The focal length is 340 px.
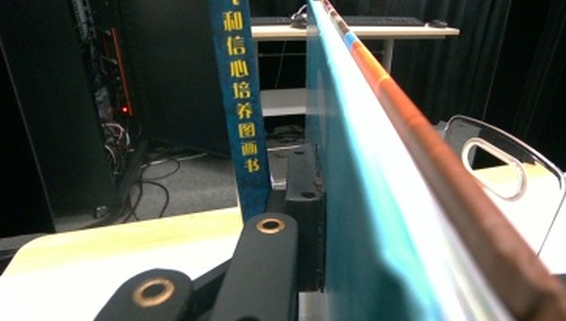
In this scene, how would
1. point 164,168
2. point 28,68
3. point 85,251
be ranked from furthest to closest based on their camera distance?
1. point 164,168
2. point 28,68
3. point 85,251

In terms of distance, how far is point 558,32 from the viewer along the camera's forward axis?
115.5cm

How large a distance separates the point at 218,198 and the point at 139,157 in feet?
1.639

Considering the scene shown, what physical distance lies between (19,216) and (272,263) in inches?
57.15

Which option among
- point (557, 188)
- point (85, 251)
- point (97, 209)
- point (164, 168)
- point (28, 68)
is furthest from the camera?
point (164, 168)

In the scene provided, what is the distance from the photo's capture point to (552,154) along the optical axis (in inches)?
53.48

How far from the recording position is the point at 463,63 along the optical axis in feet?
7.504

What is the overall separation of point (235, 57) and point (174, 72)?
5.686 ft

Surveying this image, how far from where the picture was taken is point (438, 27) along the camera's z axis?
4.979ft

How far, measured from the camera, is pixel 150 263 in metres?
0.373

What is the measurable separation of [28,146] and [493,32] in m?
2.562

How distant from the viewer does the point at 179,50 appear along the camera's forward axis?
1605 mm

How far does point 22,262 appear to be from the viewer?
0.395 meters

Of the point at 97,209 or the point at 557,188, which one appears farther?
the point at 97,209

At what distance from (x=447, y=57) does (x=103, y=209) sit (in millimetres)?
2224

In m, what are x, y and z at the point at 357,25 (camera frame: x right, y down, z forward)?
(0.338, -0.610, 1.509)

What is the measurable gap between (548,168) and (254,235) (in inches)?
10.97

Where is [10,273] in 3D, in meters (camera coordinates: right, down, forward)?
(-0.289, 0.119, 0.379)

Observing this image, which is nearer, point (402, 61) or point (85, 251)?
point (85, 251)

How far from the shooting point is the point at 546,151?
1382 mm

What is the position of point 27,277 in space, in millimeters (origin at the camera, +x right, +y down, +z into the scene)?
(-260, 120, 362)

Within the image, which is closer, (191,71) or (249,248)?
(249,248)

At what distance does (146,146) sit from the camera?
1.902 m
